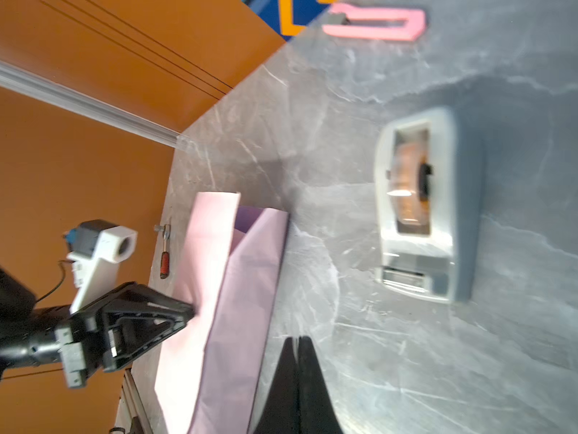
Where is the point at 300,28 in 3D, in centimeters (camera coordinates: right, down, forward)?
(1.9, -29.0, 38.9)

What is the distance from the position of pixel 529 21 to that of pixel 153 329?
41.8 cm

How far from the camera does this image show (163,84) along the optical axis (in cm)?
60.2

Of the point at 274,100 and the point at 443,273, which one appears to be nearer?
the point at 443,273

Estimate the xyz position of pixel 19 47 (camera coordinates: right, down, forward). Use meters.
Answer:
(-0.593, -0.351, 0.545)

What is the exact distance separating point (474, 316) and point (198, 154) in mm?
640

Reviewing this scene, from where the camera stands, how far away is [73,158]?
71.7 cm

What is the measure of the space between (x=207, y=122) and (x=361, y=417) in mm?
634

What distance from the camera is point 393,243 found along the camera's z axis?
0.567 feet

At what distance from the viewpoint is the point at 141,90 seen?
25.36 inches

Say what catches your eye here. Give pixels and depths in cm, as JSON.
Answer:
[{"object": "beige tape dispenser", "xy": [427, 211], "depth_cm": 14.8}, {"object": "paper", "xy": [243, 282], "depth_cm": 27.1}]

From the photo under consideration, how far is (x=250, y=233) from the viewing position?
271mm

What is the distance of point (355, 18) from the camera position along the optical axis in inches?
10.54

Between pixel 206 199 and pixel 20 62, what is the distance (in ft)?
2.258

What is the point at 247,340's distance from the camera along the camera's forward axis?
0.285 meters

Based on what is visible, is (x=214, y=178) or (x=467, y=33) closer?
(x=467, y=33)

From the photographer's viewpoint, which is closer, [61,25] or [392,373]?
[392,373]

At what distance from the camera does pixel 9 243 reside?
2.097ft
